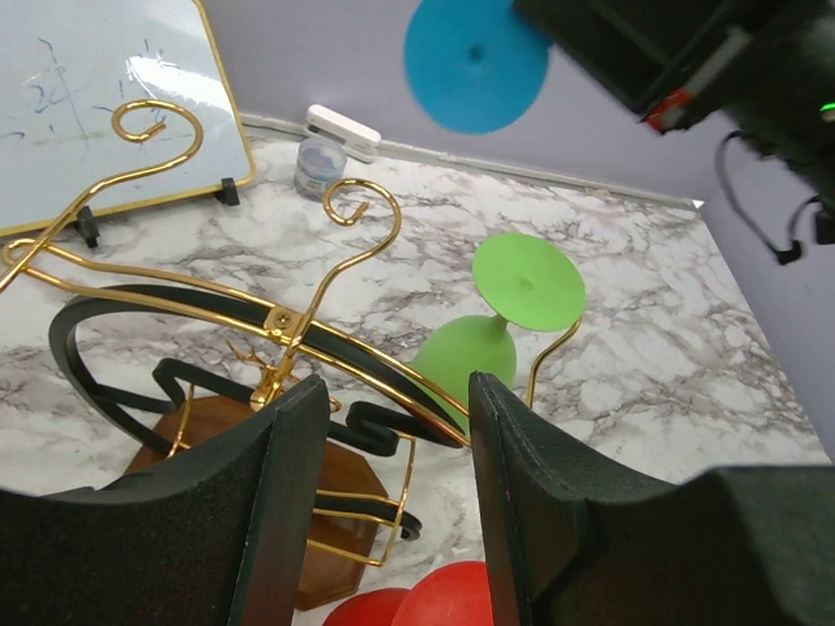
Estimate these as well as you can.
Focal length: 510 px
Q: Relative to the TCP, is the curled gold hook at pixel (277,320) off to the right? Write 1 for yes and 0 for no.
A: 0
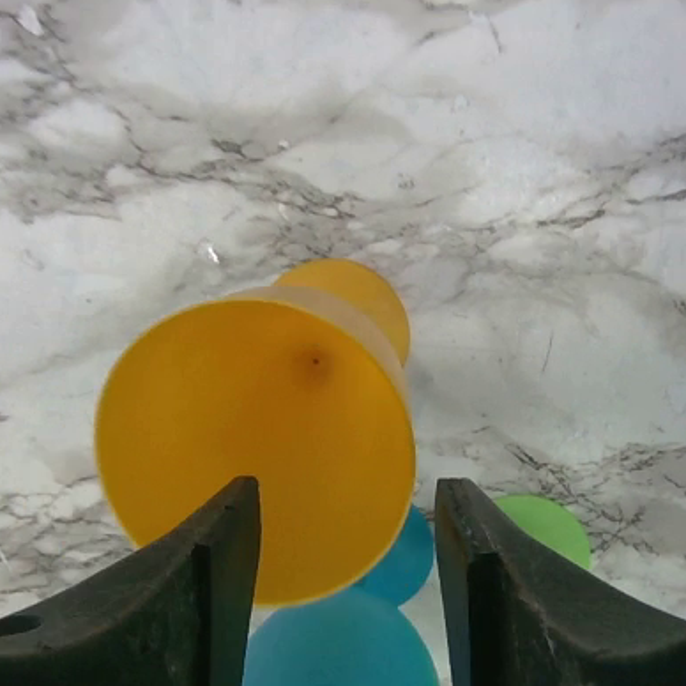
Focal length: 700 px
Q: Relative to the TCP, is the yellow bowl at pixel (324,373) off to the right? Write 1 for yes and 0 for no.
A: 0
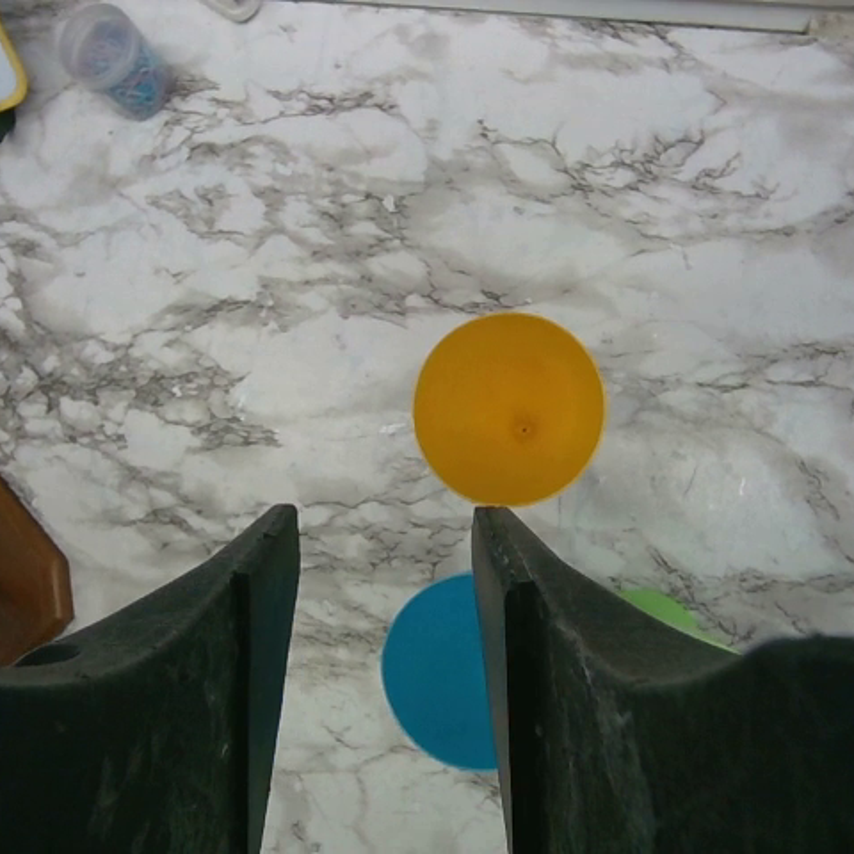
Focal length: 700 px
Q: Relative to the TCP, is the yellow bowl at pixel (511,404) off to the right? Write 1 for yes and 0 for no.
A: 1
